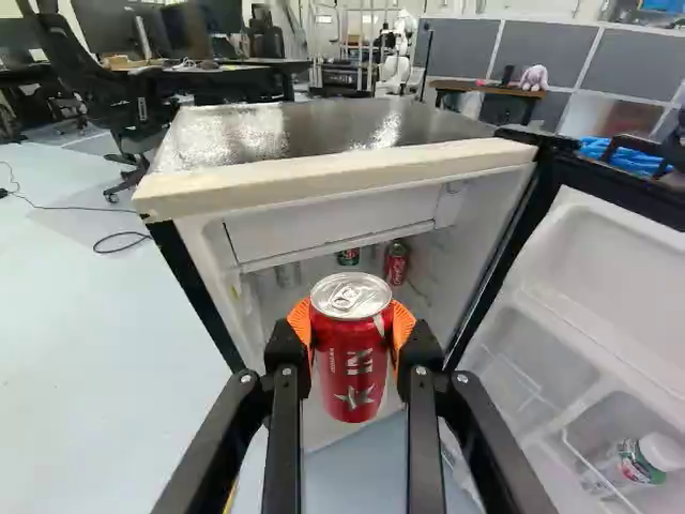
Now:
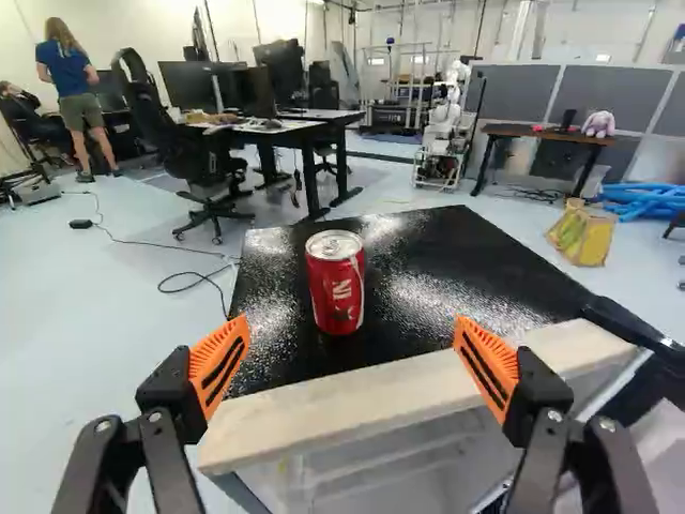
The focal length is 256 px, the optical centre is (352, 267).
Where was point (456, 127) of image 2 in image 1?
[406, 83]
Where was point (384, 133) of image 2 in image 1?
[336, 95]
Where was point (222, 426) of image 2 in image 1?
[153, 182]
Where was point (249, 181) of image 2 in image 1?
hidden
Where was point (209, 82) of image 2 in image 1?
[132, 25]
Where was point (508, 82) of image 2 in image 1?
[453, 37]
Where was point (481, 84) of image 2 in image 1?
[428, 37]
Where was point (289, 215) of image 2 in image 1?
hidden
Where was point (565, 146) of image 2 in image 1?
[505, 101]
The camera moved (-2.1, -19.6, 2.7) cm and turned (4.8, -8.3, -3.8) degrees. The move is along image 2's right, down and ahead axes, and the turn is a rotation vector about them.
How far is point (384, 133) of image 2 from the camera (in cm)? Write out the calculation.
Match in image 1: (336, 95)
Lens distortion: small
Without the rotation = (336, 95) rotated by (-4.8, 8.3, 3.8) degrees = (383, 124)
Disparity in y = 124 - 133 = -9 px, too small to triangulate
Depth by eye: about 580.3 cm
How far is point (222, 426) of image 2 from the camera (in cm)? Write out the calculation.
Match in image 1: (153, 182)
Lens distortion: small
Without the rotation = (153, 182) rotated by (-4.8, 8.3, 3.8) degrees = (215, 201)
Disparity in y = 201 - 426 = -225 px
Pixels from centre = 201 - 267 = -66 px
Depth = (focal length * move down - pixels from centre * move ahead) / disparity = (256 * (-19.6) - (-66) * 2.7) / (-225) = (-5017.6 - (-178.2)) / (-225) = -4839.4 / (-225) = 21.5 cm
